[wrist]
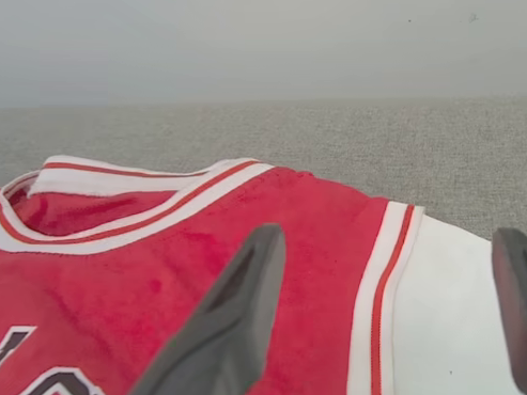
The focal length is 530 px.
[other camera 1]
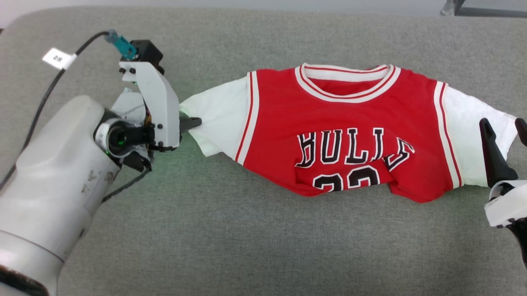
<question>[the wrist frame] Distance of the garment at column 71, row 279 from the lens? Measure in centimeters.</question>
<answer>approximately 25.0 cm</answer>
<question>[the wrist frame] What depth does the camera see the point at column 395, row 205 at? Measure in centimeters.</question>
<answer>approximately 23.9 cm</answer>
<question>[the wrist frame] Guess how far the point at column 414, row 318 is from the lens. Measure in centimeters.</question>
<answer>approximately 21.0 cm</answer>
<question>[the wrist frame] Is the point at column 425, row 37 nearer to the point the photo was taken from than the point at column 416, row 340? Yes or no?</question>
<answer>no</answer>
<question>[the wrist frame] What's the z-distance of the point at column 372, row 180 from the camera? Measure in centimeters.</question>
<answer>approximately 28.7 cm</answer>
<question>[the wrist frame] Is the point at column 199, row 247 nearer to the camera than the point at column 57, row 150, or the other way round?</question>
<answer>the point at column 199, row 247</answer>
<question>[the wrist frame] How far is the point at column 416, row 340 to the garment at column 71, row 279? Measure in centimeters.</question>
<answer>approximately 14.6 cm</answer>
